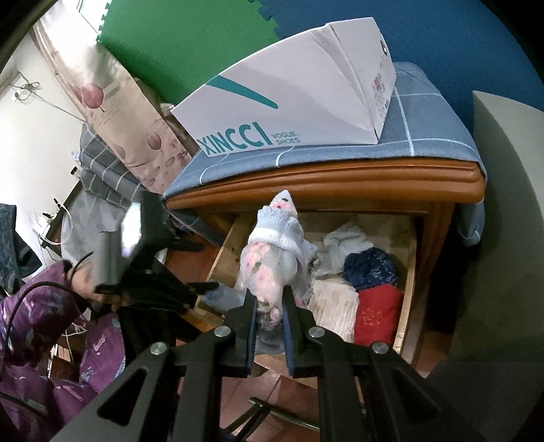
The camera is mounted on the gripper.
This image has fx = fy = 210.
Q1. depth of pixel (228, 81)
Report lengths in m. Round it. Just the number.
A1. 0.17

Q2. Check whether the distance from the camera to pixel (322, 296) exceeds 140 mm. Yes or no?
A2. yes

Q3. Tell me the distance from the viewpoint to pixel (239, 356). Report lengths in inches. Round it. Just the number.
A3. 3

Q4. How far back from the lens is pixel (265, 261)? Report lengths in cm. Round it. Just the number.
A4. 12

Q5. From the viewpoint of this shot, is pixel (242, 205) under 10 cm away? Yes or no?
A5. no

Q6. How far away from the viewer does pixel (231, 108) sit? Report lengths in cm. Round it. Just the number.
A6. 21

